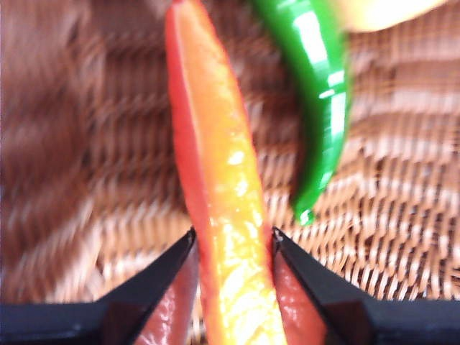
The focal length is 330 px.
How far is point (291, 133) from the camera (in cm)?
15.6
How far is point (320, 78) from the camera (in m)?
0.129
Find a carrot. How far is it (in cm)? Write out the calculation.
Location: (216, 165)
Endpoints: (181, 181), (257, 167)
Size in the image = sqrt((257 - 181)^2 + (181 - 167)^2) = 77 px
Real size ≈ 2.6 cm
Distance from the camera = focal length * real size / size in the image = 330 * 2.6 / 77 = 11.1 cm
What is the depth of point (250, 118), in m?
0.148
